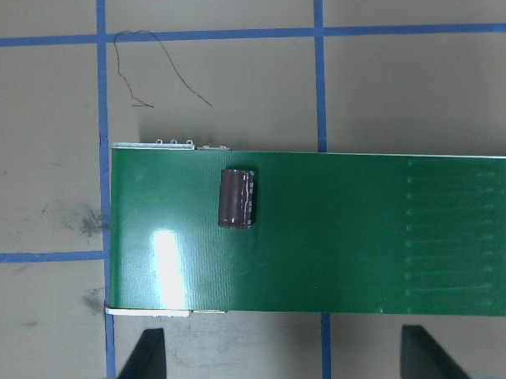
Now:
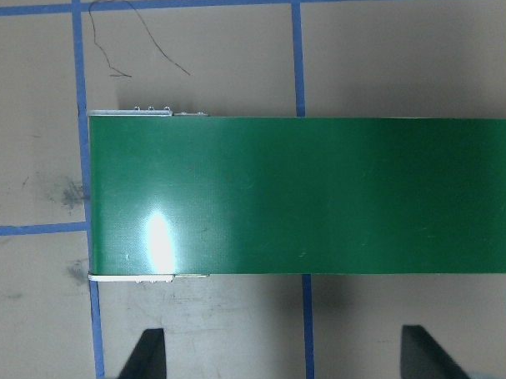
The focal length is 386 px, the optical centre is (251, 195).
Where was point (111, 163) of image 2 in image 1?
[132, 196]
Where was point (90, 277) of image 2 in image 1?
[107, 310]
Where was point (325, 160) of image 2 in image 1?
[347, 196]
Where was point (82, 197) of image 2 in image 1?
[101, 226]
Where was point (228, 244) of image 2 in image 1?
[247, 280]
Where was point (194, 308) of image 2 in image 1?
[209, 341]
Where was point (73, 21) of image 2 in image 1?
[98, 51]
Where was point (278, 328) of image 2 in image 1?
[294, 365]
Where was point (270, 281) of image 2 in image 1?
[287, 316]
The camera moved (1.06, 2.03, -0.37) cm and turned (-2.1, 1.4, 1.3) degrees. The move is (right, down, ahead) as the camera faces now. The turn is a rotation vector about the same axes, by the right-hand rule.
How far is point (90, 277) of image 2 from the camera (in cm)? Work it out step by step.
Match in image 1: (107, 310)
Lens distortion: small
Corrected for the turn = (107, 310) rotated by (2.1, -1.4, -1.3) degrees = (100, 299)
Parallax in y = 299 − 277 = 22 px
Pixels from centre = 299 − 195 = 104 px
Depth = (focal length × move down − pixels from centre × move ahead) / parallax = (386 × 2.03 − 104 × (-0.37)) / 22 = (783.58 − (-38.48)) / 22 = 822.06 / 22 = 37.4 cm
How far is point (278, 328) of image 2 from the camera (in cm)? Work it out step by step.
Match in image 1: (294, 365)
Lens distortion: small
Corrected for the turn = (294, 365) rotated by (2.1, -1.4, -1.3) degrees = (288, 347)
Parallax in y = 347 − 328 = 19 px
Pixels from centre = 347 − 195 = 152 px
Depth = (focal length × move down − pixels from centre × move ahead) / parallax = (386 × 2.03 − 152 × (-0.37)) / 19 = (783.58 − (-56.24)) / 19 = 839.82 / 19 = 44.2 cm
